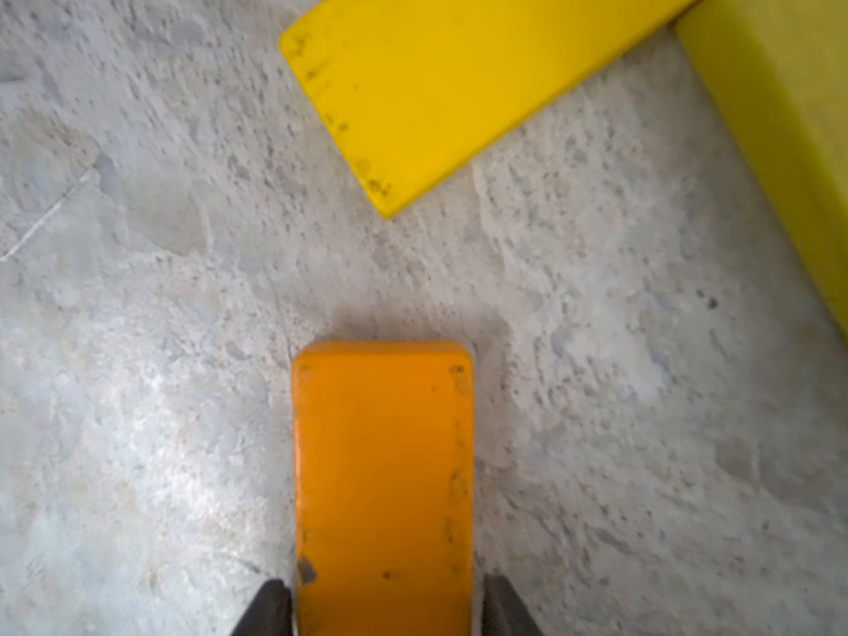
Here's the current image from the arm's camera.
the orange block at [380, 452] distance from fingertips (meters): 0.032
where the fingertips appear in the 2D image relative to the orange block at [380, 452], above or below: below
